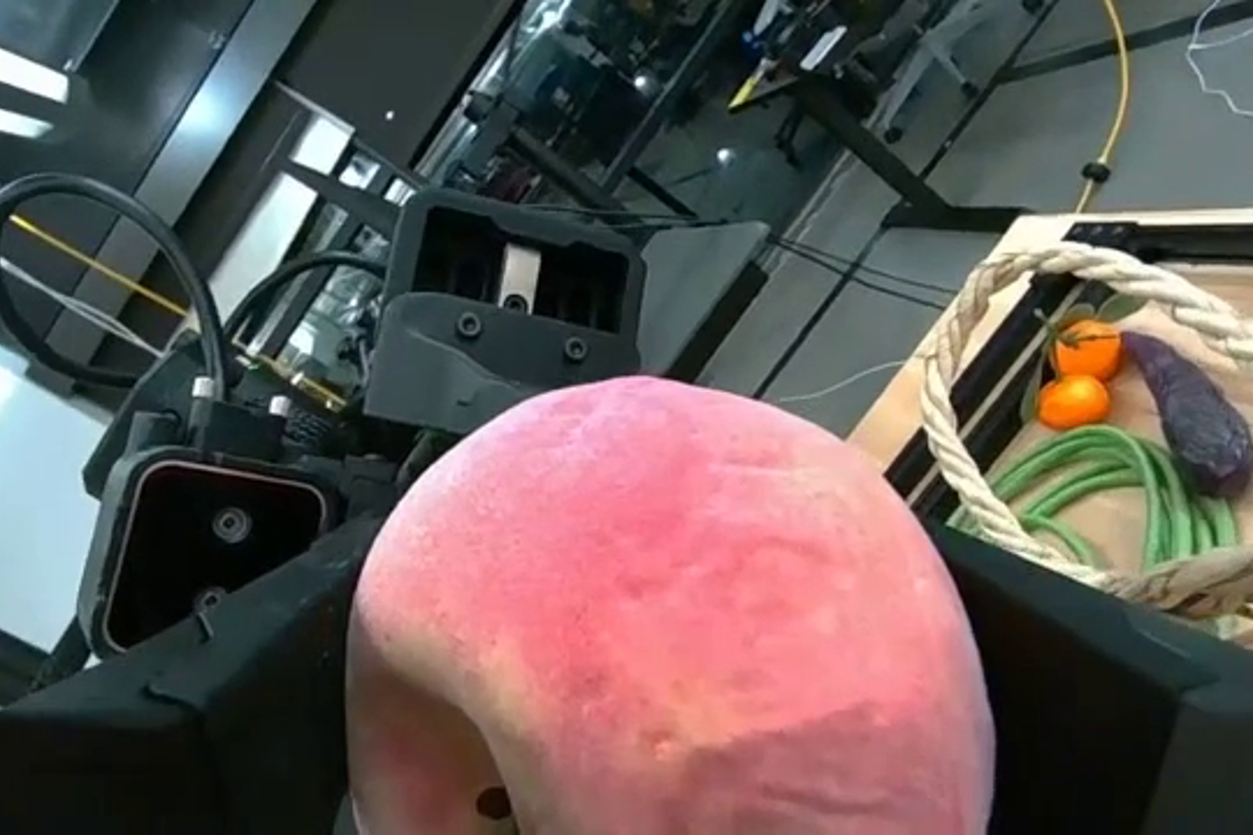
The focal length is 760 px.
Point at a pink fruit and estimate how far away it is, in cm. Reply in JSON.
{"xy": [662, 645], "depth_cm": 6.9}
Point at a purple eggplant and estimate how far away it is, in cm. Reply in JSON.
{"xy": [1210, 432], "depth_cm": 41.9}
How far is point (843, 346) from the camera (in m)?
2.531
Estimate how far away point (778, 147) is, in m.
3.368
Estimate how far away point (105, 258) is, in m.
3.144
